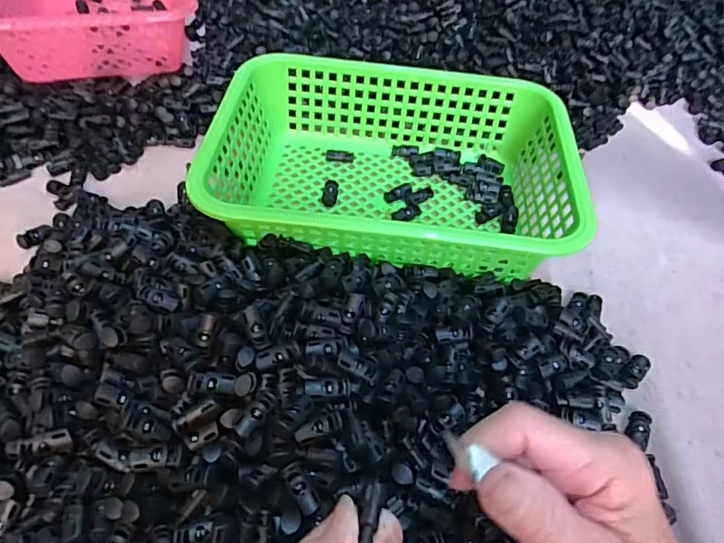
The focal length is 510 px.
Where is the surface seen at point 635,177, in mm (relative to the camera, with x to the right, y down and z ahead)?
(288, -99, 538)

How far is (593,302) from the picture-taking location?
411 mm

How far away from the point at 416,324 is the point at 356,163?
8.79 inches

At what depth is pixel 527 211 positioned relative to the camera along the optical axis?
458 millimetres

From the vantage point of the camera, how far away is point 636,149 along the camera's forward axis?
568mm

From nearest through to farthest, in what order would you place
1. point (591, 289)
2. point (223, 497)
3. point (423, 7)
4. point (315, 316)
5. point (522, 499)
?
point (522, 499), point (223, 497), point (315, 316), point (591, 289), point (423, 7)

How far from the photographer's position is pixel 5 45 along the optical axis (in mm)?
503

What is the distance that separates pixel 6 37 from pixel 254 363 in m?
0.448

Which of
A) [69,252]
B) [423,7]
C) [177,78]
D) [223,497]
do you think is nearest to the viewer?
[223,497]

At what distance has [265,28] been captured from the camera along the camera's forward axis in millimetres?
604

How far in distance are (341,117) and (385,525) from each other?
40.4 centimetres

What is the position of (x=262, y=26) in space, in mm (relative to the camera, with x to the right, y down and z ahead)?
(-119, -292, 608)

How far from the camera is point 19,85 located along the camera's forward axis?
0.523 meters

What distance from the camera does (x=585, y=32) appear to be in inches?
24.68

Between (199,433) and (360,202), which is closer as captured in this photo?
(199,433)

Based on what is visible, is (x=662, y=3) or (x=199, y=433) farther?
(x=662, y=3)

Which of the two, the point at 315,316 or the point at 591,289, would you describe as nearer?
the point at 315,316

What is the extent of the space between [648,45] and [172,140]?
58.9 centimetres

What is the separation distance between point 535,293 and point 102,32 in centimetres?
48.8

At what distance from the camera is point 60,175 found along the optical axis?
48.0cm

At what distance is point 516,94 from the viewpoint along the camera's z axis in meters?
0.490

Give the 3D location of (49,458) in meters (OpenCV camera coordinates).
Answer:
(-0.172, 0.103, 0.281)

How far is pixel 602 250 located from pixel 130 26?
0.514 m
